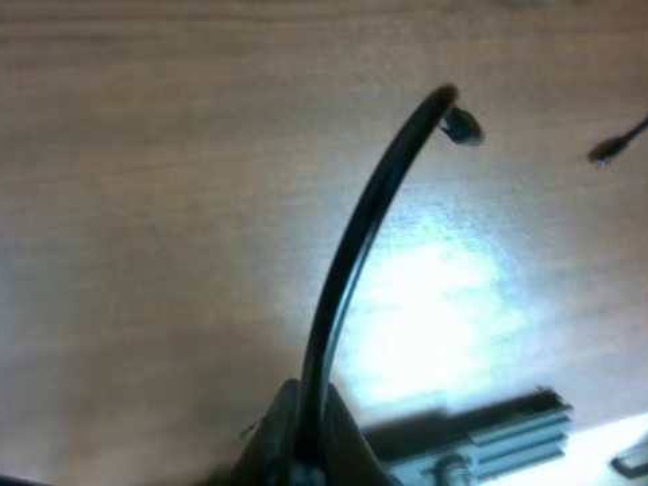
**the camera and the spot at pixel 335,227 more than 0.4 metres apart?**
No

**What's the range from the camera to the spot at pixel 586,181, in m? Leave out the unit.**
0.33

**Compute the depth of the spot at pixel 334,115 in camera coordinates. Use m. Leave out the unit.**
0.27

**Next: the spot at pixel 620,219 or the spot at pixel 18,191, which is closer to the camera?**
spot at pixel 18,191

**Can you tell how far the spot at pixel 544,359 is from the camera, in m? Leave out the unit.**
0.38

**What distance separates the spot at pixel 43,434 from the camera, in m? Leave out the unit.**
0.28

